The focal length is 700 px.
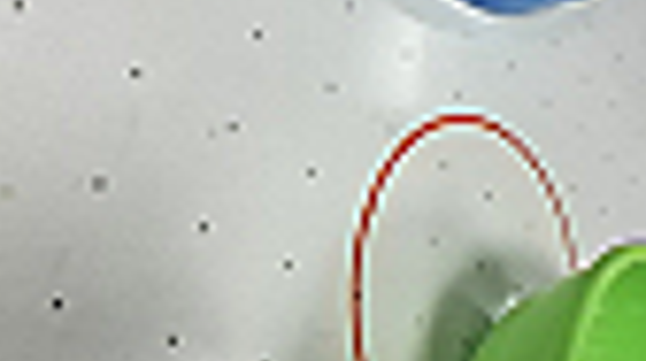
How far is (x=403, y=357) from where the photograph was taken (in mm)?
197

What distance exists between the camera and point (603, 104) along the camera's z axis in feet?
0.989

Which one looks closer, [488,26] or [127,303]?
[127,303]

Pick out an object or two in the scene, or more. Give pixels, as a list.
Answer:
- red printed ring [380,310]

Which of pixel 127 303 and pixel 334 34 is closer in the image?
pixel 127 303

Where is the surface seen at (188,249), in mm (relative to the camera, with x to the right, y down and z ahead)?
(-30, 16, 157)

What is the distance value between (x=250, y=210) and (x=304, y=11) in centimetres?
5.8

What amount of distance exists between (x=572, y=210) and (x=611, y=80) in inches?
2.93

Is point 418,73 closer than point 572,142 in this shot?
Yes

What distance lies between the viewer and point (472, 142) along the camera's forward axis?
0.233 meters

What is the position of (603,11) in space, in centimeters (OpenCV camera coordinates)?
(12.6, -7.6, 31.2)

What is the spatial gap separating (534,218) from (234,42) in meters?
0.136

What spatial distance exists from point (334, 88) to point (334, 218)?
0.119ft

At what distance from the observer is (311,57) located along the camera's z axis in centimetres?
19.0

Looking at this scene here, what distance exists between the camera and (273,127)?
6.99 inches

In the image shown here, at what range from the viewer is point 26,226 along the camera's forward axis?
13.5 centimetres

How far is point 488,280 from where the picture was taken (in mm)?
229

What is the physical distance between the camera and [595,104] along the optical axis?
0.296m
